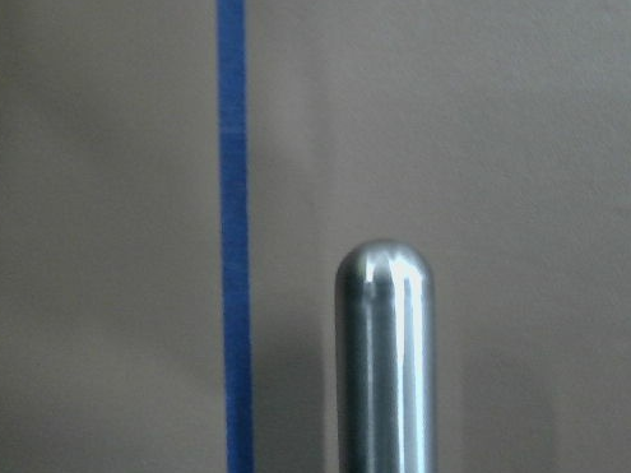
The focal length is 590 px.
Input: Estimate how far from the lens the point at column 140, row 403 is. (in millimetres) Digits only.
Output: 216
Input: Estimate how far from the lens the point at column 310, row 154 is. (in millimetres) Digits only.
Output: 193
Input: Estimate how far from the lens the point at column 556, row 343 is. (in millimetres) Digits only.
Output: 189
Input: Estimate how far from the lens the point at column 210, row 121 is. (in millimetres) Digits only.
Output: 199
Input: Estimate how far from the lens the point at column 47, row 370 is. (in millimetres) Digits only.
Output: 221
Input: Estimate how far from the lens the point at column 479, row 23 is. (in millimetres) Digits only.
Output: 181
